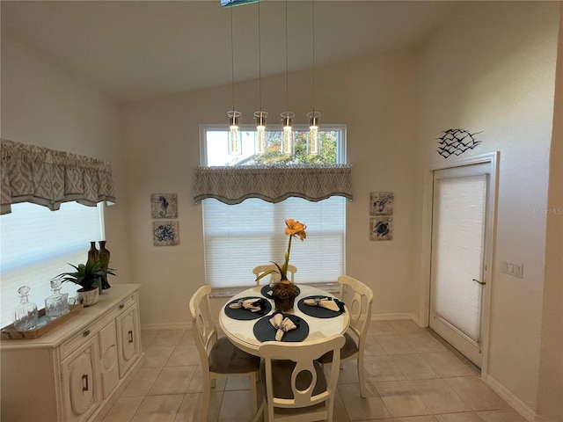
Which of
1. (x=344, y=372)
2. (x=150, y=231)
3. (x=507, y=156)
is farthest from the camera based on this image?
(x=150, y=231)

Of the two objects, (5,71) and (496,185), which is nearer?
(5,71)

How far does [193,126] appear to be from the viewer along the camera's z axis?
3.10 meters

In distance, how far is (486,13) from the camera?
2193 millimetres

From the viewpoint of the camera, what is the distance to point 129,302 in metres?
2.35

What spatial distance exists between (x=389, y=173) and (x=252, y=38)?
2.22m

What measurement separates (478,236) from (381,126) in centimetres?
168

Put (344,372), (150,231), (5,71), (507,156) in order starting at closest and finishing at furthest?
(5,71)
(507,156)
(344,372)
(150,231)

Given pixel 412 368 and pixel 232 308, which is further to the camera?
pixel 412 368

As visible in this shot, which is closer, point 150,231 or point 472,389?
point 472,389

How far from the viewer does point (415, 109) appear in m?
3.21

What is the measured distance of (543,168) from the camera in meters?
1.73

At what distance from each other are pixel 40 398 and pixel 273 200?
243cm

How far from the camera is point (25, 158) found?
1.62 m

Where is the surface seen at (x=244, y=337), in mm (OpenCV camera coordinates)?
(-247, 833, 1650)

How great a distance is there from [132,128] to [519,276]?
4087mm

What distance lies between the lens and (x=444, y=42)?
2713 millimetres

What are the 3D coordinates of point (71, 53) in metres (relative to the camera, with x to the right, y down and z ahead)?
(-1.65, -1.24, 1.97)

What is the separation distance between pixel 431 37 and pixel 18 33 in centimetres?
382

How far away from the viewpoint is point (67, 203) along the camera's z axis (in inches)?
86.8

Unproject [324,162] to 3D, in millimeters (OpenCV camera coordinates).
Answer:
(557, -637, 3268)

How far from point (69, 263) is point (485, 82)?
13.2 ft

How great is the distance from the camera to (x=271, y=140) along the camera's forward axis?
323cm
